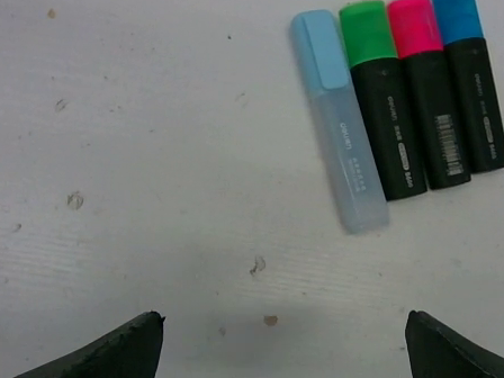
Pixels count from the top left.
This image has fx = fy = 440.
- Calculate the distance from the green cap @ <365, 19> to the cyan cap @ <455, 1>. (Unit: cm) Round it. Don't use digits.
- six centimetres
- is the green cap @ <365, 19> over 4 centimetres wide
Reply YES or NO.
- NO
